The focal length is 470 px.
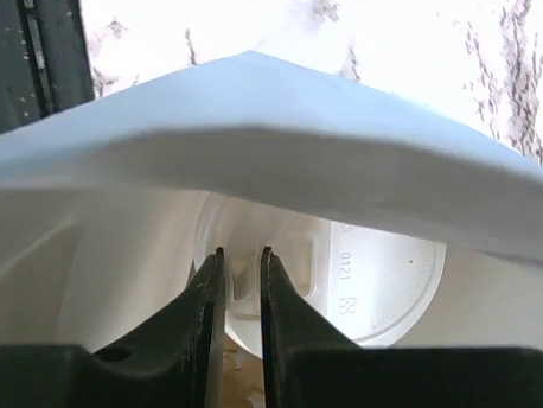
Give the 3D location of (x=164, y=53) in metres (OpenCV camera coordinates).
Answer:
(-0.063, -0.088, 0.273)

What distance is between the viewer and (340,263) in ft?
0.503

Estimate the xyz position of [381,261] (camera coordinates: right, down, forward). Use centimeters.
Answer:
(3.6, 1.9, 15.6)

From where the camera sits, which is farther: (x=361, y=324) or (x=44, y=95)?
(x=44, y=95)

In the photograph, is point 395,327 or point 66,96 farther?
point 66,96

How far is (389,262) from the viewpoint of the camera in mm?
156

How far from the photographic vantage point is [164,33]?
0.883 feet

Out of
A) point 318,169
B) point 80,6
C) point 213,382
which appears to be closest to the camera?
point 213,382

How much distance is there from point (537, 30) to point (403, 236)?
18.7cm

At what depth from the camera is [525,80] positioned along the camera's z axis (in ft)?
0.897

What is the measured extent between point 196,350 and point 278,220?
67mm

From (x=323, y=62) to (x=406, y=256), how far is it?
0.505 ft

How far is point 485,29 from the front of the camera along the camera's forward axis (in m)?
0.264

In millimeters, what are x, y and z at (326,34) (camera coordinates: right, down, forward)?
(32, -97, 267)

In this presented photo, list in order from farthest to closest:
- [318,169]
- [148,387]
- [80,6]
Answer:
[80,6] > [318,169] > [148,387]

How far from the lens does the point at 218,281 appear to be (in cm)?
11.9

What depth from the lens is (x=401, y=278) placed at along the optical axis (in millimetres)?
159

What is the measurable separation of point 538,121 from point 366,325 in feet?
0.651

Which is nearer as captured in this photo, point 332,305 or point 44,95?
point 332,305

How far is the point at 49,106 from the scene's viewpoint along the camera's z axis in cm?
28.8

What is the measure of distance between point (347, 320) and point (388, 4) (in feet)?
0.615

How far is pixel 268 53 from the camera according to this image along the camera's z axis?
0.271 meters
